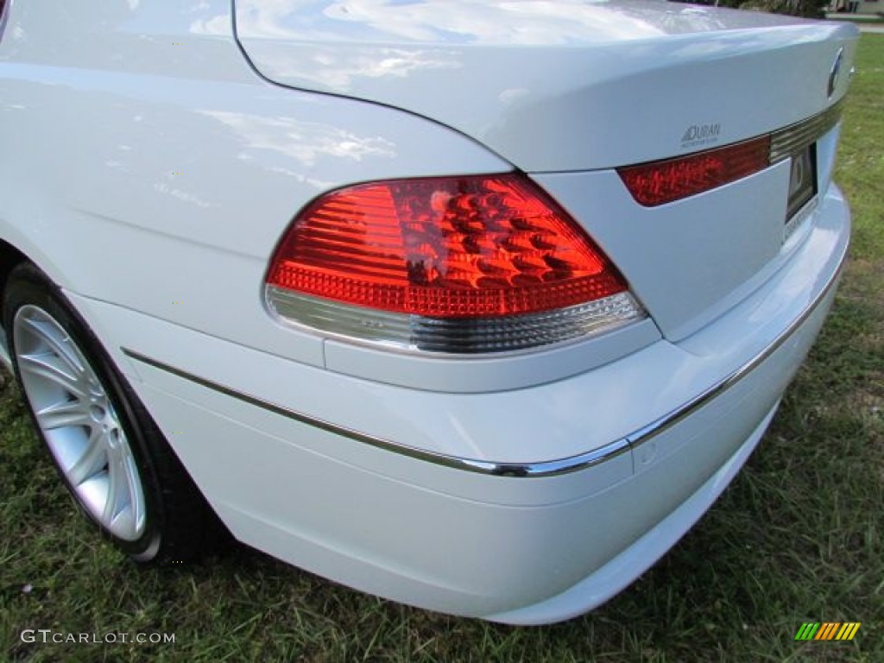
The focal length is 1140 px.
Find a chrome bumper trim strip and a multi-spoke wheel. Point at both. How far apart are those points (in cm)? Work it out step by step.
Chrome bumper trim strip: pixel (520, 469), depth ≈ 161.2 cm
Multi-spoke wheel: pixel (79, 422), depth ≈ 243.6 cm
Gap across the image ≈ 88.2 cm
Depth gap = 243.6 - 161.2 = 82.4 cm
Distance = √(gap across the image² + depth gap²) = √(88.2² + 82.4²) = 120.7 cm
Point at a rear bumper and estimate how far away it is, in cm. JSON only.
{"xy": [480, 508], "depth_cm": 164.9}
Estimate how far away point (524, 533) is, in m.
1.656
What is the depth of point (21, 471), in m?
2.669
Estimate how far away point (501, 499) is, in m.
1.632
